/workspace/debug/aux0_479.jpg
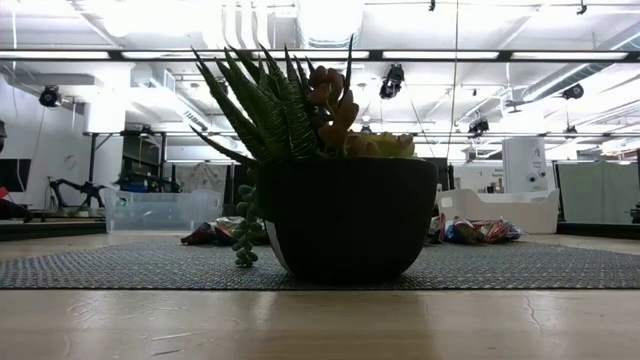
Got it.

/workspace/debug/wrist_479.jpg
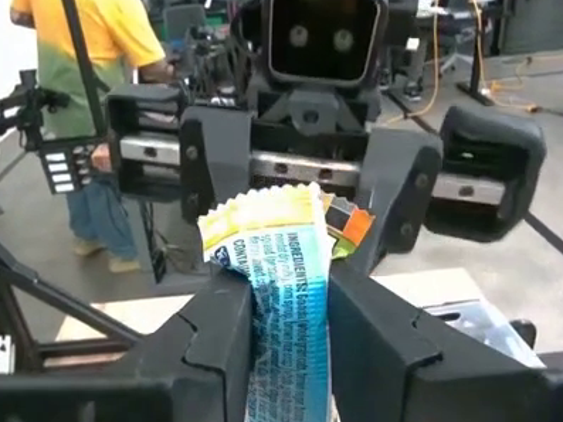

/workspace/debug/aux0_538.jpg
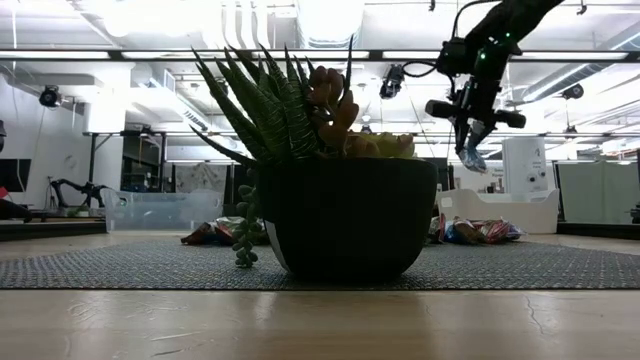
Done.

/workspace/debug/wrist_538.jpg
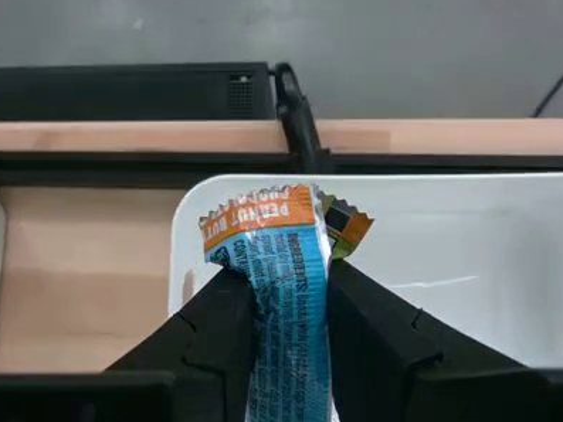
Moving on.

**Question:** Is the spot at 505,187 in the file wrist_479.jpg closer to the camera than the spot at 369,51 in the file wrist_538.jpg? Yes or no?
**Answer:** Yes.

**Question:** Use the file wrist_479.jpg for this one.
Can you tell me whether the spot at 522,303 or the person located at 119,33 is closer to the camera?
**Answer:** The person located at 119,33.

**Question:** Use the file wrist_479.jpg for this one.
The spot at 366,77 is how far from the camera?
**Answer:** 0.19 meters.

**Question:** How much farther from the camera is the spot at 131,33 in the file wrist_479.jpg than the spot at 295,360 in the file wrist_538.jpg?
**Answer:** 1.52 meters.

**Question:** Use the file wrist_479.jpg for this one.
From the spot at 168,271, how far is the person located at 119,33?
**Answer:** 1.03 meters.

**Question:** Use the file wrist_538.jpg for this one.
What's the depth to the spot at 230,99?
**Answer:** 0.67 meters.

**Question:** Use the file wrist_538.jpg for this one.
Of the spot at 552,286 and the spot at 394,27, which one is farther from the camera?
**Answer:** The spot at 394,27.

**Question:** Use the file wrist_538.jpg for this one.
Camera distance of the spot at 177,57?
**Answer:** 1.19 meters.

